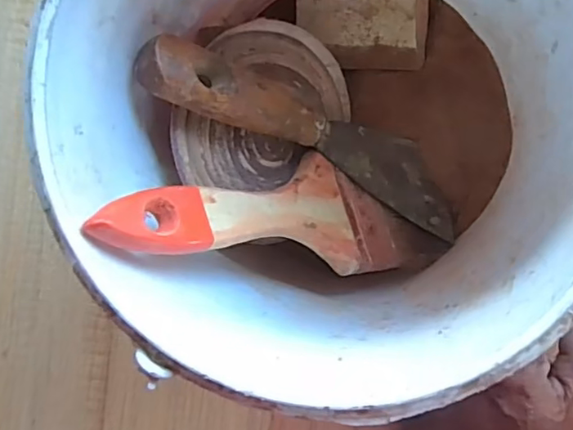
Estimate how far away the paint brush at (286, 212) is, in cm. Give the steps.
Edges: (97, 211), (445, 249)
Real size across the line of sight ≈ 15.1 cm
Apparent size = √((445 - 97)² + (249 - 211)²) = 350 px
Focal length ≈ 560 px
Depth = focal length × real size / apparent size = 560 × 15.1 / 350 = 24.2 cm
